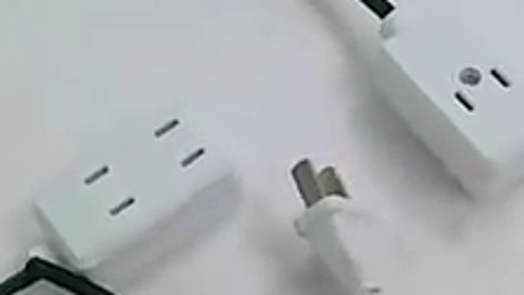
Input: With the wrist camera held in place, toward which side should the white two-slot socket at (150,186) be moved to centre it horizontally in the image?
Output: right
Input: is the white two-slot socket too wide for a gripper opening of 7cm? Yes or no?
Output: no
